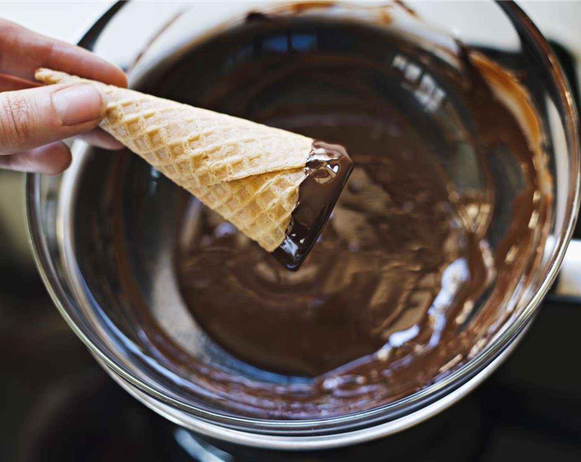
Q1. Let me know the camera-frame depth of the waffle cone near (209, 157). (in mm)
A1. 329

